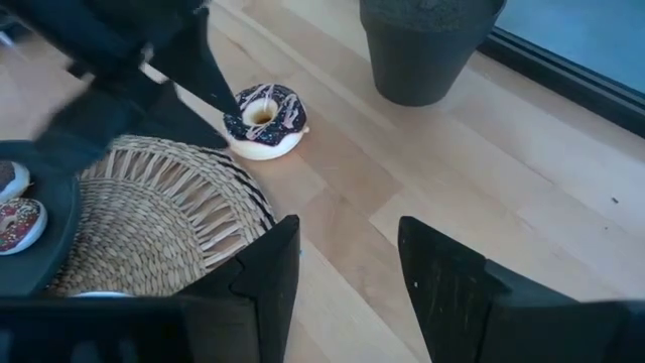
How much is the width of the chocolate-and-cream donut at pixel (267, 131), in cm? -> 7.3 centimeters
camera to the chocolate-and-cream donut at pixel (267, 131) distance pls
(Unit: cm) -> 29.3 centimeters
